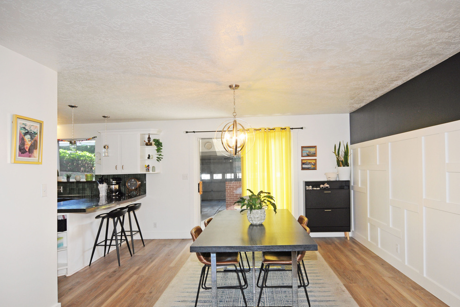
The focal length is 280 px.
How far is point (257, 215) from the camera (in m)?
3.20
